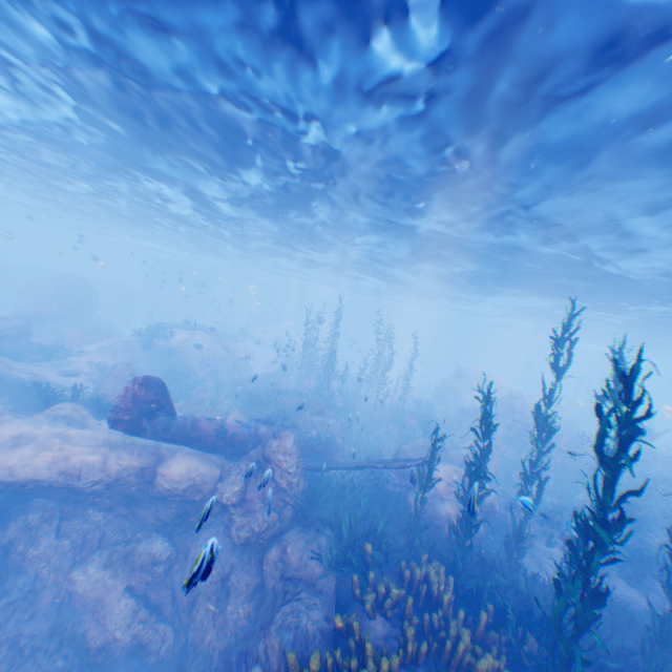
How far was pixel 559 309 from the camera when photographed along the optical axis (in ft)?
106

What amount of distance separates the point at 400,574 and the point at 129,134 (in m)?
19.3

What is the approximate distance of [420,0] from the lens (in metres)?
6.27

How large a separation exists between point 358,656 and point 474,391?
3057cm

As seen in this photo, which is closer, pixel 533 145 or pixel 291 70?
pixel 291 70

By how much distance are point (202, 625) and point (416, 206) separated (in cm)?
1724

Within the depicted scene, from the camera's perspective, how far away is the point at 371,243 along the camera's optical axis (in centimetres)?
2353

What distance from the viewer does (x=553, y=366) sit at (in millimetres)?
9859

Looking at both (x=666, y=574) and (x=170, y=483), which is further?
(x=170, y=483)

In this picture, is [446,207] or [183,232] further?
[183,232]

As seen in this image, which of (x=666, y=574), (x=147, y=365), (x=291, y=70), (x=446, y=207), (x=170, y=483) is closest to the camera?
(x=666, y=574)

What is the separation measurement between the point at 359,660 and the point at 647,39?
40.0ft

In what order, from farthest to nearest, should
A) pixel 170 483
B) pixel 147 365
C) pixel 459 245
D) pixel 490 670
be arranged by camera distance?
1. pixel 147 365
2. pixel 459 245
3. pixel 170 483
4. pixel 490 670

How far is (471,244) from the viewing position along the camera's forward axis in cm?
1914

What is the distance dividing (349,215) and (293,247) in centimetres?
1262

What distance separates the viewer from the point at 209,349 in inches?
1113

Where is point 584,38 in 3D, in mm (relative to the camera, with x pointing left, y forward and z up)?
(-4660, 6305, 5586)

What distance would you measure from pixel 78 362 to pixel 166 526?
14.9 meters

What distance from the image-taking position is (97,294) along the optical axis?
36.4m

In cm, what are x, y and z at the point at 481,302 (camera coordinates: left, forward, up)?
(-1662, 3841, 378)

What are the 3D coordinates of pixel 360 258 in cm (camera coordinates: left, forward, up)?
(-215, 2927, 672)

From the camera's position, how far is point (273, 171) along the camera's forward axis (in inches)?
600

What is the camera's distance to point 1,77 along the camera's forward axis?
12242 millimetres
